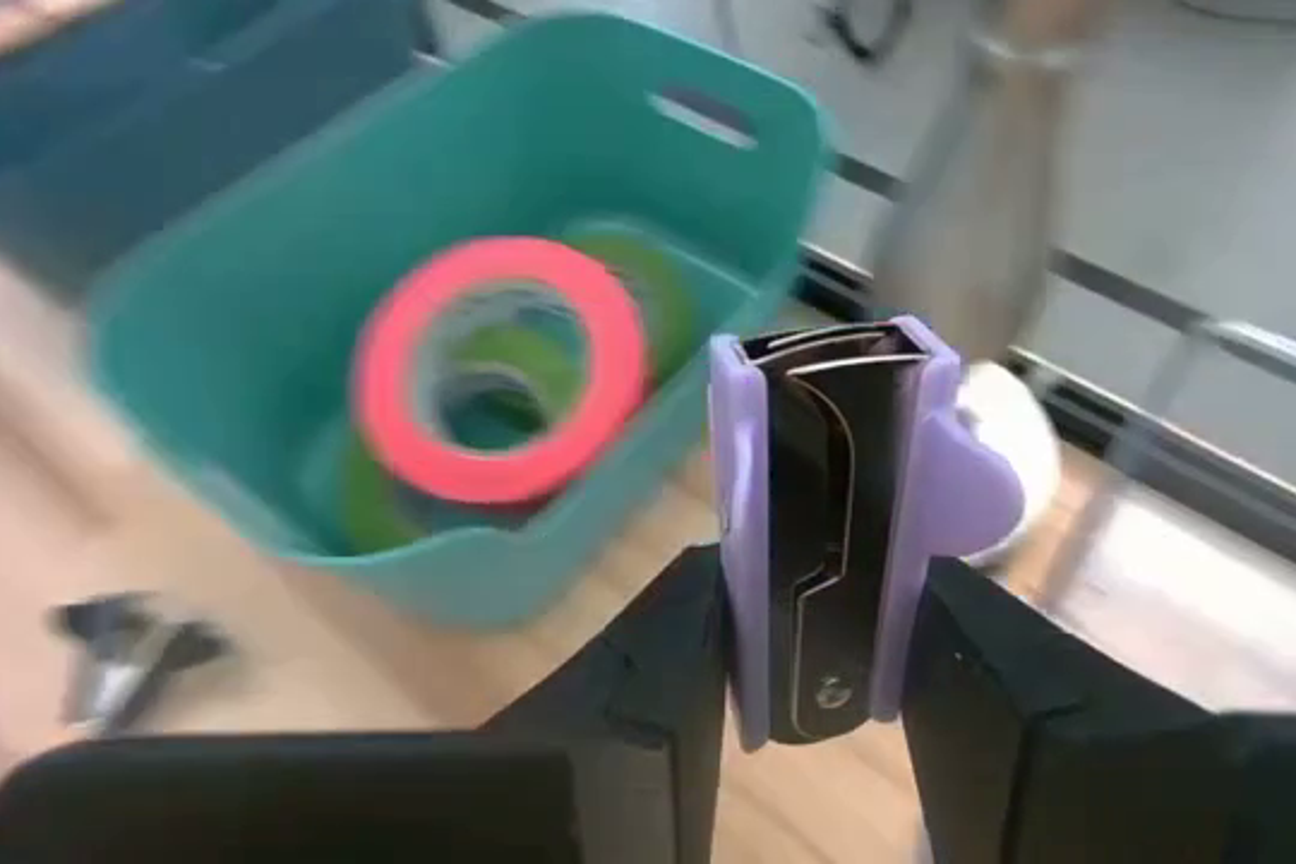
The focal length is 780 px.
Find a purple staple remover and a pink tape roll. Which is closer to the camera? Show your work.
Purple staple remover: at (865, 488), depth ≈ 7.9 cm
Pink tape roll: at (512, 476), depth ≈ 30.0 cm
Compare the depths: 7.9 < 30.0
Closer to the camera: purple staple remover
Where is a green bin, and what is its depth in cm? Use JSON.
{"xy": [598, 128], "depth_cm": 41.8}
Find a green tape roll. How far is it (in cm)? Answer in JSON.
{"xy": [634, 260], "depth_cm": 41.9}
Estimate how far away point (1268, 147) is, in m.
1.74
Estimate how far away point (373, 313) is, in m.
0.38
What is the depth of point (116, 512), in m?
0.37
